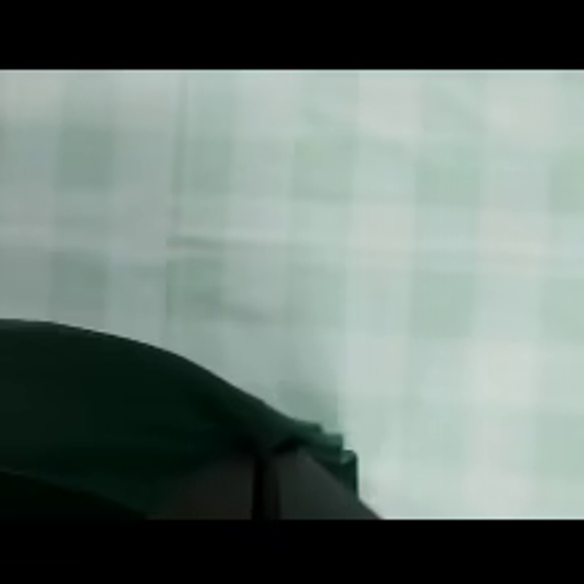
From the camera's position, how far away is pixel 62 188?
0.423 metres

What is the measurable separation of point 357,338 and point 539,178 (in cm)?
15.3

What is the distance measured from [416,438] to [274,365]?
0.104 m

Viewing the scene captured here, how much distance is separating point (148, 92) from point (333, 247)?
166 mm

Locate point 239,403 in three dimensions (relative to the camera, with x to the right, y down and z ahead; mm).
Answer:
(-35, 74, 406)

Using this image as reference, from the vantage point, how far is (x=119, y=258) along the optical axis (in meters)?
0.418

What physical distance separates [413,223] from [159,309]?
17.9 cm

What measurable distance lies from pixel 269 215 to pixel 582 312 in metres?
0.209

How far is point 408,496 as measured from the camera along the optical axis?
400mm

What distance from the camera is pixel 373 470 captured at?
0.402m

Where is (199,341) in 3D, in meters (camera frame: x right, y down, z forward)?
(-0.063, 0.034, 0.413)

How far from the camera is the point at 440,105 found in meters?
0.412

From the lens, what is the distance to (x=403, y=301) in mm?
408

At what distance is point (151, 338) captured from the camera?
1.359ft

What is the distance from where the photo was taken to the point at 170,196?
0.420 meters

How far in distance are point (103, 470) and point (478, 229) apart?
0.940ft

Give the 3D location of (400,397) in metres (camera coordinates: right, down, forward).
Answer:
(0.071, 0.070, 0.404)

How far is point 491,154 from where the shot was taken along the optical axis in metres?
0.408
